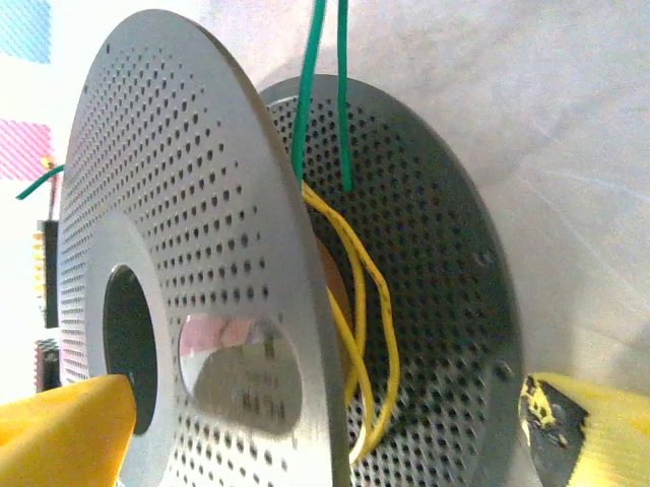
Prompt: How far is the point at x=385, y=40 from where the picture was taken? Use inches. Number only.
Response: 5.1

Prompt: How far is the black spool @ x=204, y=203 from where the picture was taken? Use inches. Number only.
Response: 3.2

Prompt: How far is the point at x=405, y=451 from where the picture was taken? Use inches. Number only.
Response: 5.0

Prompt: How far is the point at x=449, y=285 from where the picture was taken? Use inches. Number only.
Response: 4.5

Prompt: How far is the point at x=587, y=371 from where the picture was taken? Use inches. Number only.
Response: 3.6

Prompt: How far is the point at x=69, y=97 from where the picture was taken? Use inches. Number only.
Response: 18.4

